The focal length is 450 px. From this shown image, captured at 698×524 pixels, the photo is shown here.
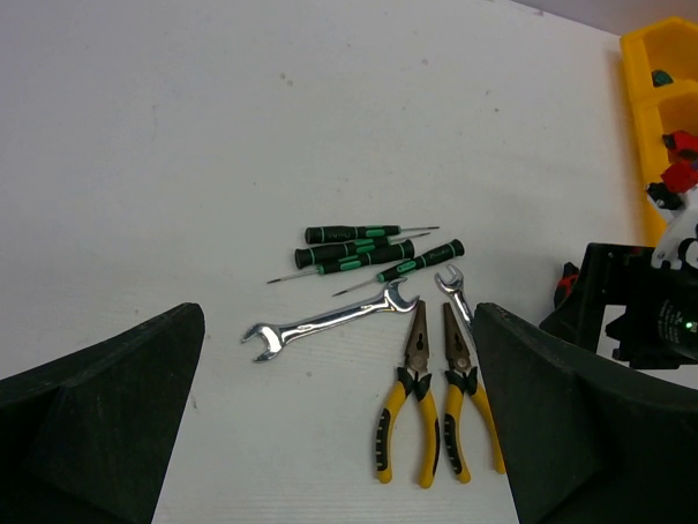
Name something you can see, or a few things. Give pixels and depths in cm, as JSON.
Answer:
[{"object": "pliers", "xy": [427, 389], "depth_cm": 40.4}]

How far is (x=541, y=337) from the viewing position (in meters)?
0.108

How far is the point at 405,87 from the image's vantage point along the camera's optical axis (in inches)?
20.93

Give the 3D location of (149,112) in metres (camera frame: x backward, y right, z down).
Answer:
(-0.434, -0.192, -0.144)

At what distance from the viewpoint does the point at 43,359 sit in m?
0.343

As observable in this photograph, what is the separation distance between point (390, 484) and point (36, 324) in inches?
12.30

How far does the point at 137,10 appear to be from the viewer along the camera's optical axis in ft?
1.537

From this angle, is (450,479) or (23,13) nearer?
(450,479)

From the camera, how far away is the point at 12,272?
1.171 feet

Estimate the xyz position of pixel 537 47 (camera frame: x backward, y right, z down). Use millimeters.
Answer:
(-621, 263, -299)

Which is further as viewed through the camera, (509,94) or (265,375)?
(509,94)

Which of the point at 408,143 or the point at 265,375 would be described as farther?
the point at 408,143

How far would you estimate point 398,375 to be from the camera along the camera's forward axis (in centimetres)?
40.8

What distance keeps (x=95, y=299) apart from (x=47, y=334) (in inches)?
1.62

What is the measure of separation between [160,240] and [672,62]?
753mm

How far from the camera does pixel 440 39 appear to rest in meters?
0.574

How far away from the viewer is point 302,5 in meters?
0.532

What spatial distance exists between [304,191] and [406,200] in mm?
110
